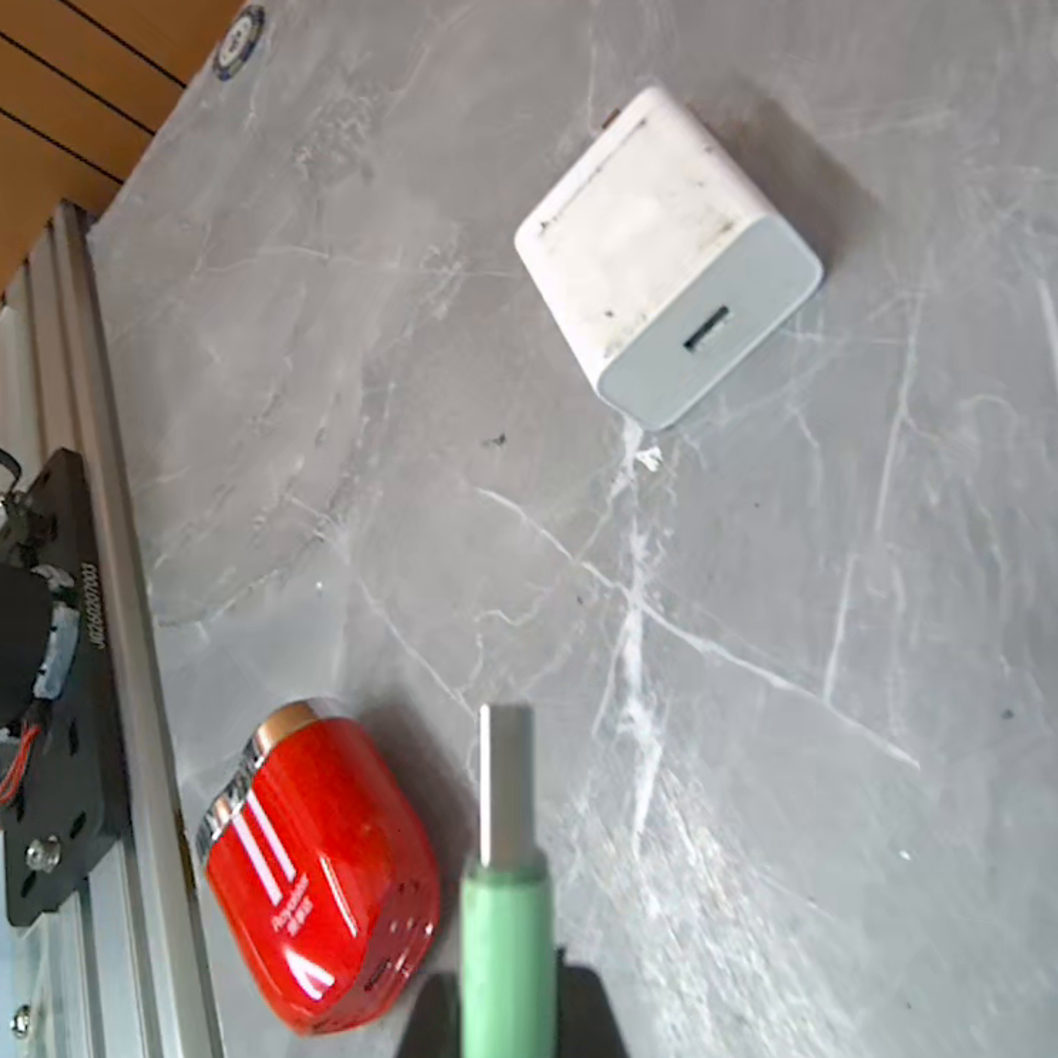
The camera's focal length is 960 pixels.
- Tell me the distance between the camera and the small white cube charger block at pixel (671, 266).
- 8.3 inches
- Ignore everything else; how wide is the small white cube charger block at pixel (671, 266)?
- 2.0 inches
